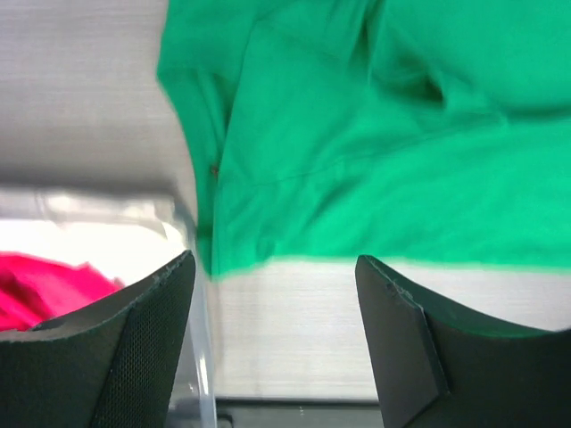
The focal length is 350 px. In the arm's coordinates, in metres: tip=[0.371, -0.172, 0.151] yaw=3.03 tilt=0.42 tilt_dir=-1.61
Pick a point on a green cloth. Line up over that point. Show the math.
Green cloth: at (389, 128)
Where the gripper would land: (285, 163)
Gap right in the picture ≈ 0.076 m
Gap up in the picture ≈ 0.028 m
Picture right, in the arm's axes = (cos(yaw), sin(yaw)) = (cos(3.03), sin(3.03)) = (-0.994, 0.111)
Picture up, in the arm's axes = (-sin(yaw), cos(yaw)) = (-0.111, -0.994)
Move = gap right × picture right + gap up × picture up = 0.076 × (-0.994, 0.111) + 0.028 × (-0.111, -0.994) = (-0.079, -0.019) m
Target = tip + move = (0.371, -0.172) + (-0.079, -0.019) = (0.292, -0.191) m
Distance to move = √((-0.079)² + (-0.019)²) = 0.081 m
Already lined up (within 0.02 m)? 0.081 ≥ 0.02, so no
